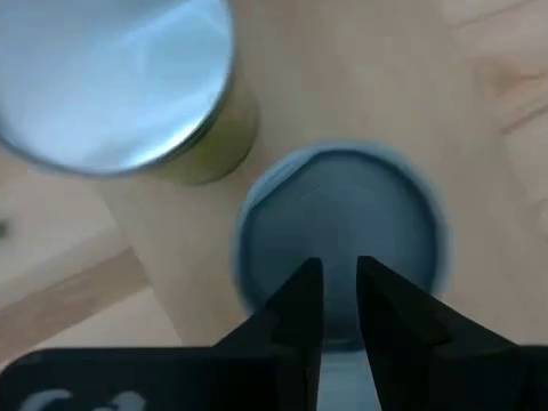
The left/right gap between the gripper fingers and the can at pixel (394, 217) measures 2 cm to the right.
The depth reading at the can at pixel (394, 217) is 12 cm.
